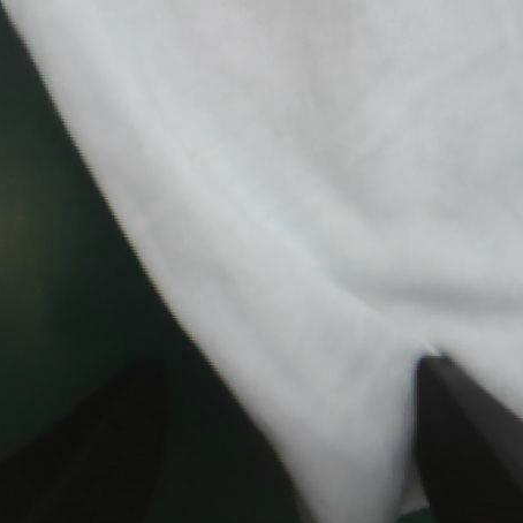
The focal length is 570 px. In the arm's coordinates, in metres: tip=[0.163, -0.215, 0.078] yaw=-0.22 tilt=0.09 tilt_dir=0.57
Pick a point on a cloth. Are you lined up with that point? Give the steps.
Cloth: pixel (353, 187)
Where the gripper would land: (295, 397)
Error right in the picture ~ 0.013 m
Error up in the picture ~ 0.045 m
Picture right, in the arm's axes = (cos(yaw), sin(yaw)) = (cos(-0.22), sin(-0.22)) = (0.976, -0.218)
Picture up, in the arm's axes = (-sin(yaw), cos(yaw)) = (0.218, 0.976)
Move = error right * picture right + error up * picture up = 0.013 * (0.976, -0.218) + 0.045 * (0.218, 0.976) = (0.022, 0.041) m
New position = tip + move = (0.163, -0.215) + (0.022, 0.041) = (0.185, -0.174) m
Length of the move = sqrt(0.022**2 + 0.041**2) = 0.047 m
Lined up (within 0.02 m)? 0.047 >= 0.02, so no
